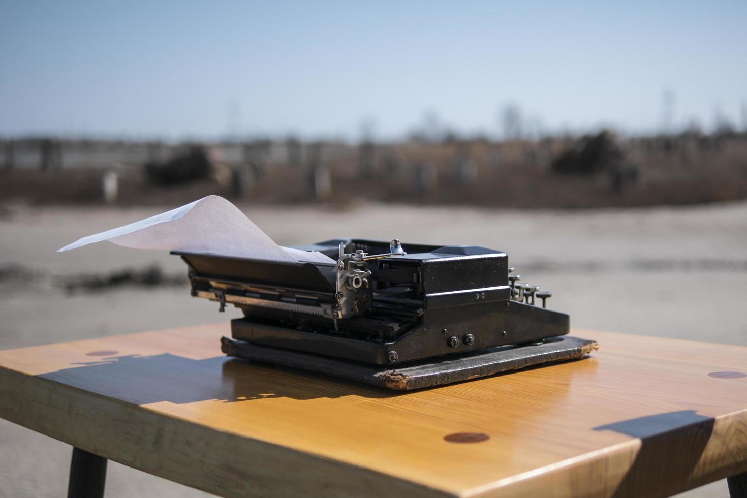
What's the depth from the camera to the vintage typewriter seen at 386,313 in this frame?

It's roughly 1.33 m from the lens.

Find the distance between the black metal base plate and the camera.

It's 1.29 m away.

